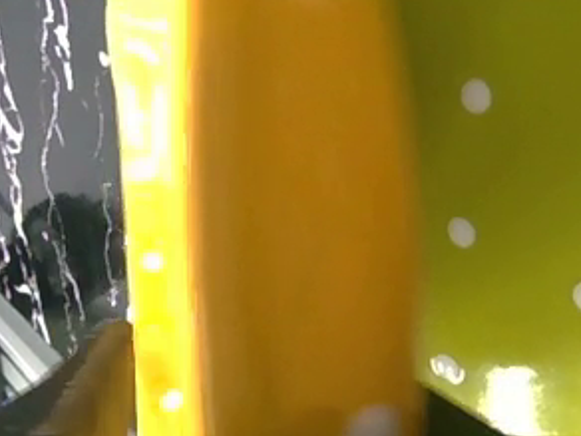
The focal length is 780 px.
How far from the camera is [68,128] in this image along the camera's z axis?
333 mm

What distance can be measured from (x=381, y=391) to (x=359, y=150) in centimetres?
2.5

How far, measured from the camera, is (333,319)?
81mm

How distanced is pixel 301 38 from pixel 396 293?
1.12 inches

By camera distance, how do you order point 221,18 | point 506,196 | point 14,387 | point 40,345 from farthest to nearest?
point 14,387
point 40,345
point 506,196
point 221,18

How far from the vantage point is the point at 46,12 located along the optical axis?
1.023 ft

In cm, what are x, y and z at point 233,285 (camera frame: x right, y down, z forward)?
(-0.6, 0.7, 7.8)

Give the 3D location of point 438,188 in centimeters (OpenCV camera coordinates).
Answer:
(3.3, -0.7, 18.1)

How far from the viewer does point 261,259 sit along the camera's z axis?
0.258ft

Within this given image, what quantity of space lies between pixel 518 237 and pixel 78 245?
245 mm

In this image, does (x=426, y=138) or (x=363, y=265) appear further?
(x=426, y=138)

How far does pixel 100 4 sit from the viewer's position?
280 mm

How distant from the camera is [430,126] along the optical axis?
17.6 cm

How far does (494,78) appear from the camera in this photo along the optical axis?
16.1cm

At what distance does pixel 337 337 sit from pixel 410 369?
1.0 cm

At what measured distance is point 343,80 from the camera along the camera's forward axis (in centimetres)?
8.2

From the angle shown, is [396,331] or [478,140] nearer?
[396,331]

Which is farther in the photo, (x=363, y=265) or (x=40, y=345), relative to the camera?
(x=40, y=345)

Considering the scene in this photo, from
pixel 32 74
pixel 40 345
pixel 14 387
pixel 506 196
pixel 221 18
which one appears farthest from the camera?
pixel 14 387

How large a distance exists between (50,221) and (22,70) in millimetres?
76

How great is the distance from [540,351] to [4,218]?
33.2 centimetres

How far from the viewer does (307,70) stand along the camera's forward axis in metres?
0.08

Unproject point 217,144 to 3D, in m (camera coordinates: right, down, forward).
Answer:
(-0.007, -0.007, 0.078)
